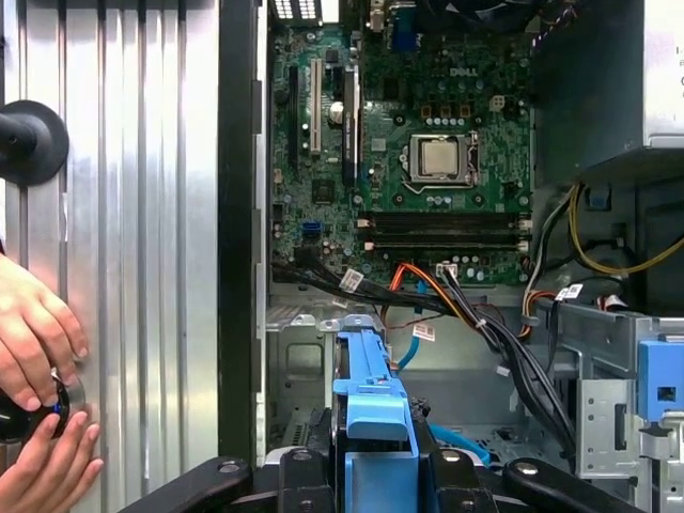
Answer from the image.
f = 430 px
Tell me the distance between the camera and the surface at column 556, row 155.
Answer:
36.7 centimeters.
Estimate the distance from the camera to the surface at column 480, row 308.
Answer:
40.1 centimeters.
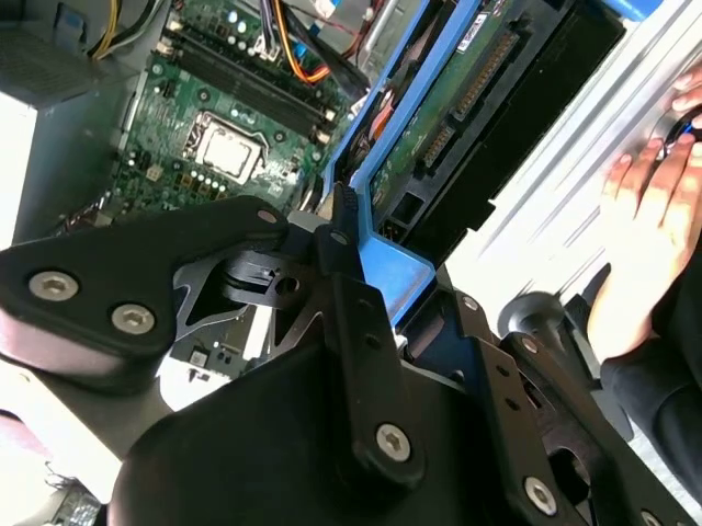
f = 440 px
Tell me the distance between the camera and the surface at column 71, row 359.
Answer:
6.5 centimeters.
Estimate the distance from the camera to the surface at column 155, row 164.
Answer:
41.9 centimeters.
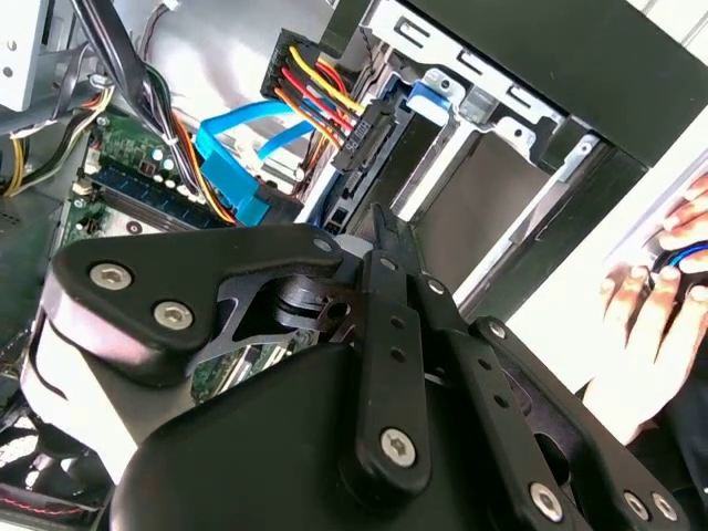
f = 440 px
Tell me the distance between the camera and the surface at column 374, row 218.
Answer:
15.3 centimeters.
Estimate the distance from the camera to the surface at column 393, row 126.
Answer:
17.8 centimeters.
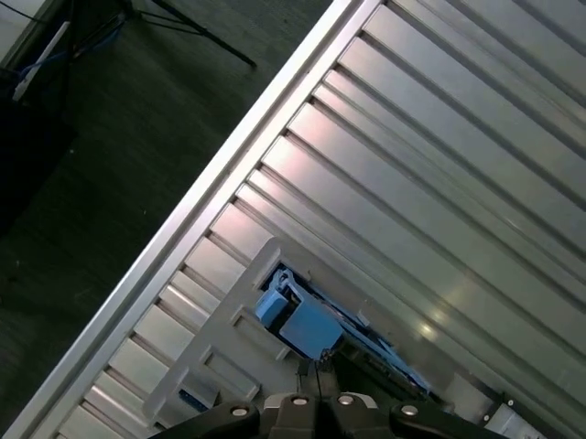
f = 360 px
Tell me the distance between the camera and the surface at column 37, row 269.
Answer:
114.3 centimeters.
Estimate the distance from the camera to the surface at column 239, row 213.
Answer:
34.0 centimeters.
